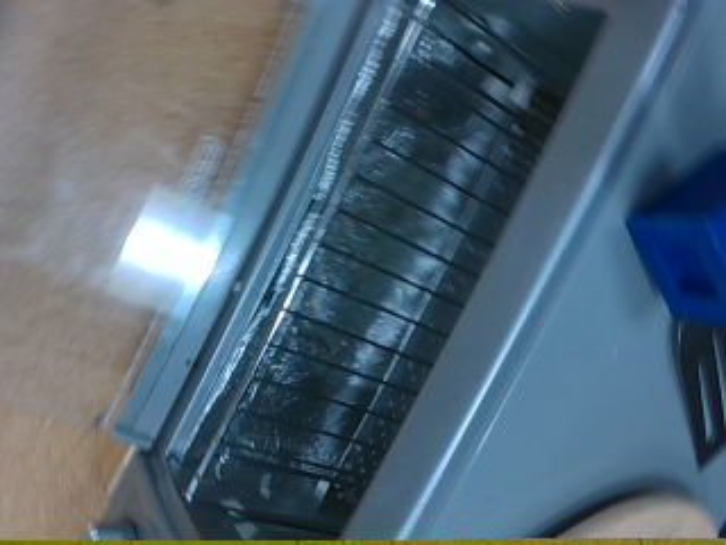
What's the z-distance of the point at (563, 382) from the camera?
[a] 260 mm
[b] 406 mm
a
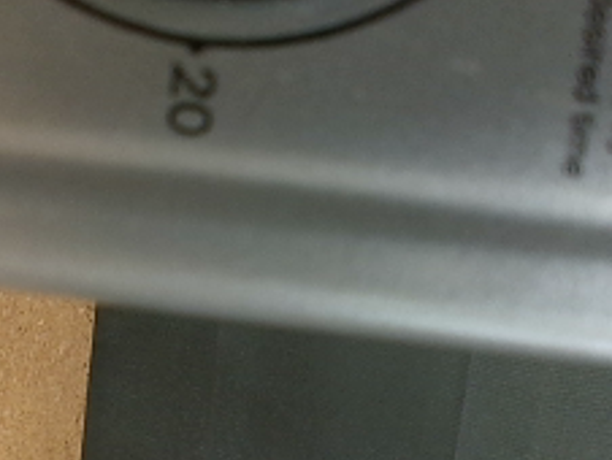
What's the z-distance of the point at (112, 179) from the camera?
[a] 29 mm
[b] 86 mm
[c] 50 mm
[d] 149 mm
c
